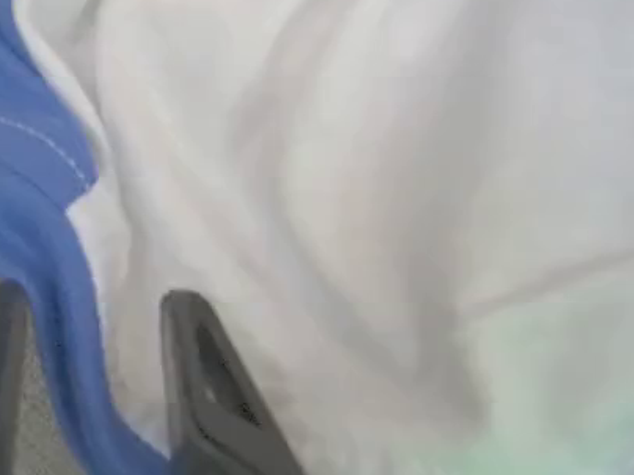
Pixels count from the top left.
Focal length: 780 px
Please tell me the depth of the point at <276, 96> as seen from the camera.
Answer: 137 millimetres
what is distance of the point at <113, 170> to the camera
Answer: 131 millimetres
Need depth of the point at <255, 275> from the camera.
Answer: 131 millimetres
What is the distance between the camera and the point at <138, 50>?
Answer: 134 millimetres
